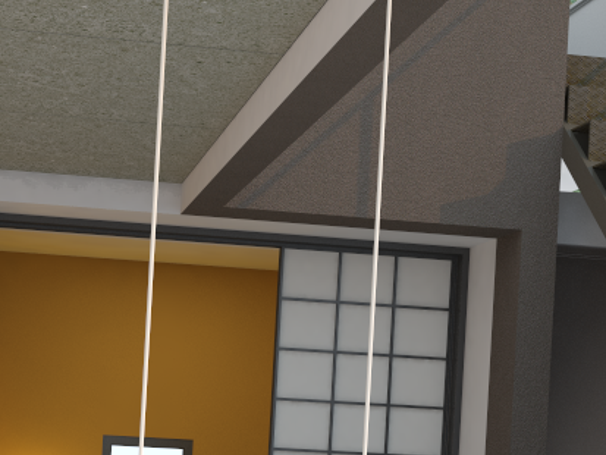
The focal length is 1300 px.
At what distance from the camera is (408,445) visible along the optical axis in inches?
268

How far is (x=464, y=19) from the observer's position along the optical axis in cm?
633

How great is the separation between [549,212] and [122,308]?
387 cm

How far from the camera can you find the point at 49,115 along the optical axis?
494 cm

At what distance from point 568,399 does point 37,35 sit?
3.74 m

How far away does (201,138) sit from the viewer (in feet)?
17.2

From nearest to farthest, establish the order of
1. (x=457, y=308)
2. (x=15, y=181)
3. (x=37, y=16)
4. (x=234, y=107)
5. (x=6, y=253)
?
1. (x=37, y=16)
2. (x=234, y=107)
3. (x=15, y=181)
4. (x=457, y=308)
5. (x=6, y=253)

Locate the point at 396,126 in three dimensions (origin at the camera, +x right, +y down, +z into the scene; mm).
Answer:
(425, -453, 6188)

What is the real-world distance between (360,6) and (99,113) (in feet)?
6.20

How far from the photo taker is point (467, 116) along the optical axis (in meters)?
6.28

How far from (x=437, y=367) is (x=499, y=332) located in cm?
60

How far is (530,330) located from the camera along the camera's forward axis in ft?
20.4

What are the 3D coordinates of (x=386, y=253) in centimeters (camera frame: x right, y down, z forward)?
(43, 14, 689)

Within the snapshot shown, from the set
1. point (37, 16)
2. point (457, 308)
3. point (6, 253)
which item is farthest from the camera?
point (6, 253)

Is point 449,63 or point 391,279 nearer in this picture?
point 449,63

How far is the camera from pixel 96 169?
5959 mm

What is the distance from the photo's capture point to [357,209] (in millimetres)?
6093

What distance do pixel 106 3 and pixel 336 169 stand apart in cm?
258

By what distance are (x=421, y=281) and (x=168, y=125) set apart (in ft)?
7.59

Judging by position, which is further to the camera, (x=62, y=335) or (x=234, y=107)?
(x=62, y=335)

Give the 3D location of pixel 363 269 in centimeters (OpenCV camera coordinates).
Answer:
(31, 22, 688)

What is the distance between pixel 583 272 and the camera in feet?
22.2

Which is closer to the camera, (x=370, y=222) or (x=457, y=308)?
(x=370, y=222)
